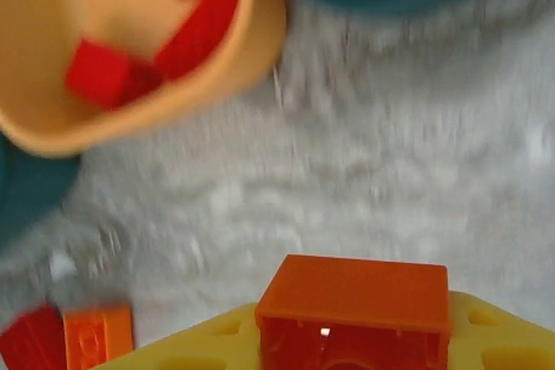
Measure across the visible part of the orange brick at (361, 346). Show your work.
Actual size ≈ 2.9 cm
Endpoints: (261, 346), (447, 346)
Apparent size = 447 − 261 = 186 px
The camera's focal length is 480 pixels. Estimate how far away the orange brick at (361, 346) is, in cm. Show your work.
Depth = focal length × actual size ÷ apparent size = 480 × 2.9 ÷ 186 = 7.5 cm
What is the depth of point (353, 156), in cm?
25.3
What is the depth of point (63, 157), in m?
0.289
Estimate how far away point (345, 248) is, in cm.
25.4
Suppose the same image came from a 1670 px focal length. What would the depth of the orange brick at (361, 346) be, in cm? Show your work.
Depth = focal length × actual size ÷ apparent size = 1670 × 2.9 ÷ 186 = 26.0 cm
